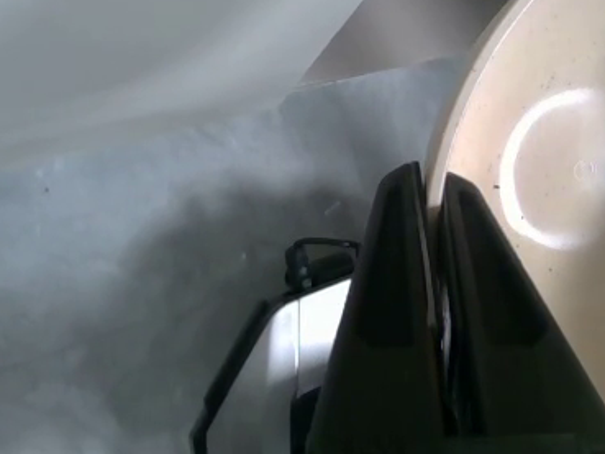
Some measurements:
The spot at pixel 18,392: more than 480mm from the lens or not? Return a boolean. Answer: True
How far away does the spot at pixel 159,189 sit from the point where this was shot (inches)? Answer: 29.2in
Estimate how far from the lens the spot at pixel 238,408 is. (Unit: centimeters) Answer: 57.5cm
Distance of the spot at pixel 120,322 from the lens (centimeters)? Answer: 75.7cm
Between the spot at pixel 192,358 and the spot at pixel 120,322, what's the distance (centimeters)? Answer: 10.8cm
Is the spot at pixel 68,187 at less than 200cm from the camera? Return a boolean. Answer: True
